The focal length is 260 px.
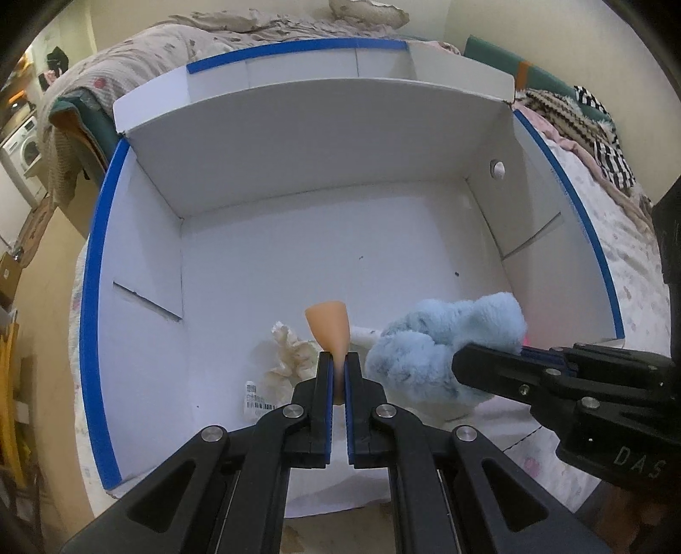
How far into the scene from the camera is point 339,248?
230mm

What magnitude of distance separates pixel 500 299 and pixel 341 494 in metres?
0.17

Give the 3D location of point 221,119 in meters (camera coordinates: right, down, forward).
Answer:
(-0.083, -0.120, 0.144)

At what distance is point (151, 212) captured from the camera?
0.548 feet

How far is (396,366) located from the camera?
0.421 ft

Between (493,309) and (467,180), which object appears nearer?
(493,309)

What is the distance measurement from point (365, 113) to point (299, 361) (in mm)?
190

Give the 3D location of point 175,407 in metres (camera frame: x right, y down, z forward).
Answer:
(-0.120, 0.086, 0.152)

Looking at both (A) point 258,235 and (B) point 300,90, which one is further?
(A) point 258,235

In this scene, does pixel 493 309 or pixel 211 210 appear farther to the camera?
pixel 211 210

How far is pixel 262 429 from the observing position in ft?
0.23

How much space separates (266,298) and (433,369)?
14.4cm

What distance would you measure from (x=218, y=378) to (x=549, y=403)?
0.21 metres

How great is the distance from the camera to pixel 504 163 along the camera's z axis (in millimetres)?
204

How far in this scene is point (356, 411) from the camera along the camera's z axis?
0.08m

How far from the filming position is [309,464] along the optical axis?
67 millimetres

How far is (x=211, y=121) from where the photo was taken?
14.2cm

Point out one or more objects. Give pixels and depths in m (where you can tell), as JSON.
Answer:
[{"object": "patterned quilt", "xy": [170, 56]}, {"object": "white label tag", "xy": [255, 401], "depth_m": 0.173}, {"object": "white cardboard box", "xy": [264, 252], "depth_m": 0.225}]
